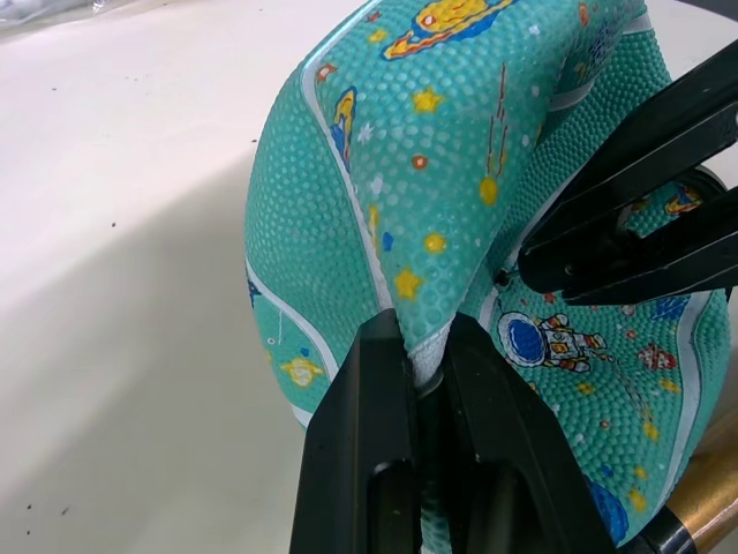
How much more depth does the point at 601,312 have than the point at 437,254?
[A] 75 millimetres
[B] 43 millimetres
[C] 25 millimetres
A
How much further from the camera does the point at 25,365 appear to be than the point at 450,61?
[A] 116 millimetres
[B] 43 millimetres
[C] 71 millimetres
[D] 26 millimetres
A
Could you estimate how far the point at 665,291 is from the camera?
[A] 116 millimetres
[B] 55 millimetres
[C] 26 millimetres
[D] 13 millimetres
A
